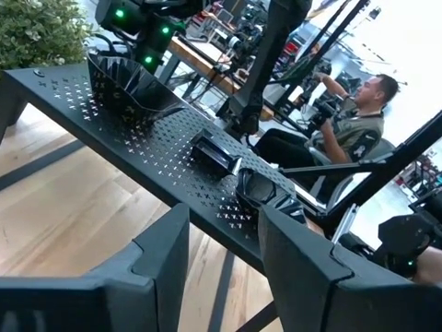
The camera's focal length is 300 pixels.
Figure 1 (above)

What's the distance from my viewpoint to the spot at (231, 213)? 28.6 cm
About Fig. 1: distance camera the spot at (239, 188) 29.7 cm
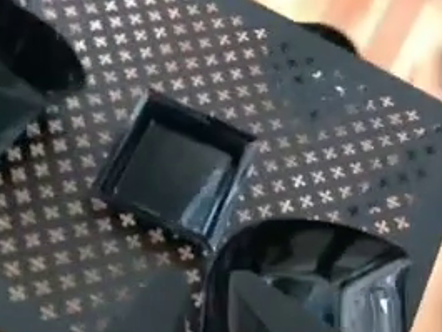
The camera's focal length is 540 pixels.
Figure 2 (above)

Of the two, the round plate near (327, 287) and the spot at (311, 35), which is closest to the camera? the round plate near (327, 287)
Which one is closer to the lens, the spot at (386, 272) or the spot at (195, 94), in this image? the spot at (386, 272)
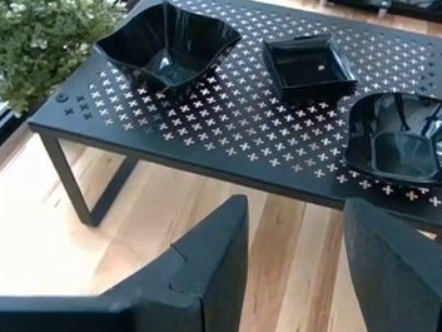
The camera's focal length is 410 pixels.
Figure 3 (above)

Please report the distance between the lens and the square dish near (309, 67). 33.0 cm
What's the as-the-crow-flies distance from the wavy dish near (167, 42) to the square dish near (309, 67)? 12.8 cm
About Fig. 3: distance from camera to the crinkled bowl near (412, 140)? 27.4 cm
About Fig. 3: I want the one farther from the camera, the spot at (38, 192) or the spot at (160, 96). the spot at (38, 192)
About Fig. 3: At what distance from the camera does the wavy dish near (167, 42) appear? 36.1 cm
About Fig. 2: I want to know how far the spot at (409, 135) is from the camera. 30.9 cm
